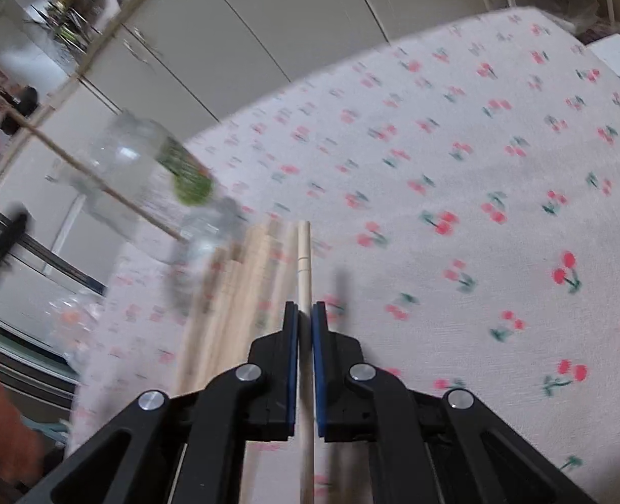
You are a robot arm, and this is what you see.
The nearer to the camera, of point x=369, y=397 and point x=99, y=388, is point x=369, y=397.
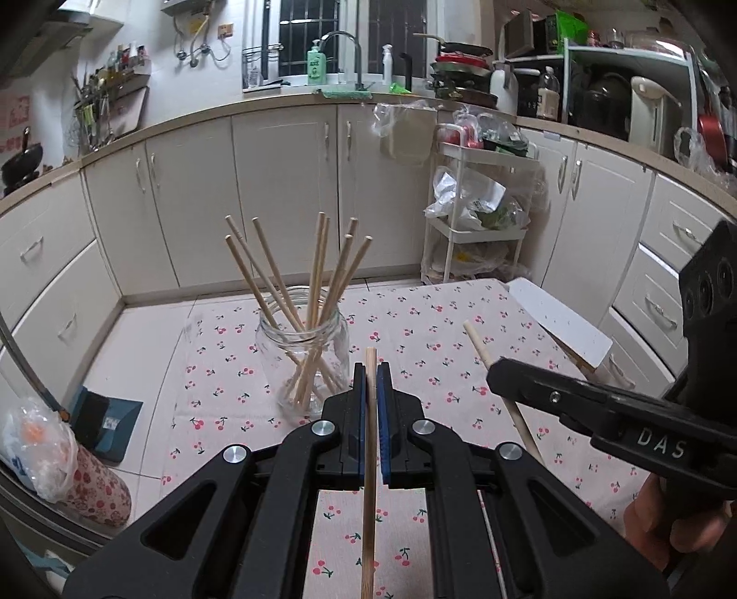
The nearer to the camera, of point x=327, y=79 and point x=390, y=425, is point x=390, y=425.
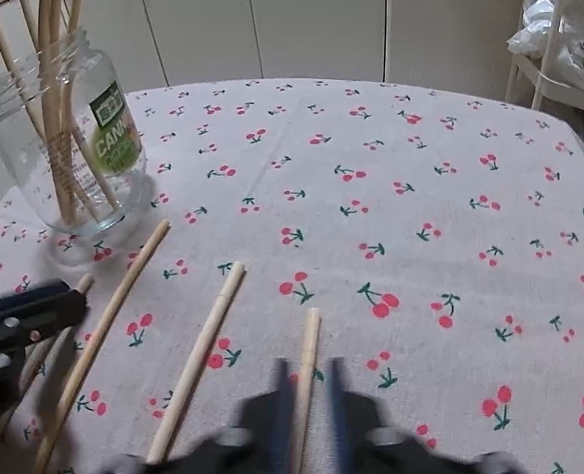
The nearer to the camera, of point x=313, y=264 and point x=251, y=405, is point x=251, y=405.
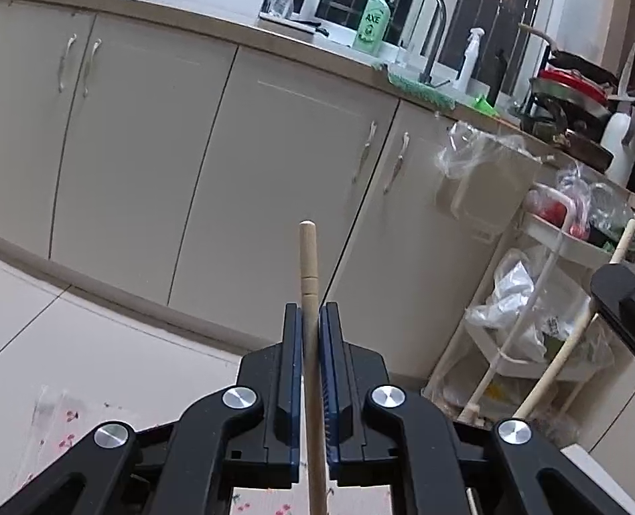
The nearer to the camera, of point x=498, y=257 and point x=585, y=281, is point x=585, y=281.
